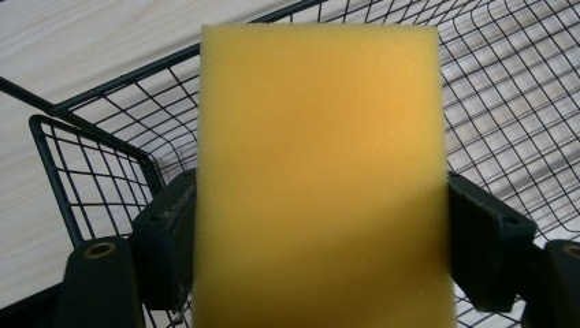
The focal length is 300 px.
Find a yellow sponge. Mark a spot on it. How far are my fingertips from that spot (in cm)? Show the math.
Where the fingertips would meet: pixel (315, 183), depth ≈ 11.4 cm
Yellow sponge: pixel (320, 228), depth ≈ 7.6 cm
Forward = object depth - fingertip depth = 7.6 - 11.4 = -3.8 cm
Right of the fingertips ≈ -0.2 cm
Down from the fingertips ≈ 0.9 cm
Total distance = √(forward² + right² + down²) = √((-3.8)² + (-0.2)² + 0.9²) = 3.9 cm
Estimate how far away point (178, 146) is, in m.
0.178
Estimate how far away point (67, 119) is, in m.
0.110
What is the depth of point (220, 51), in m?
0.078
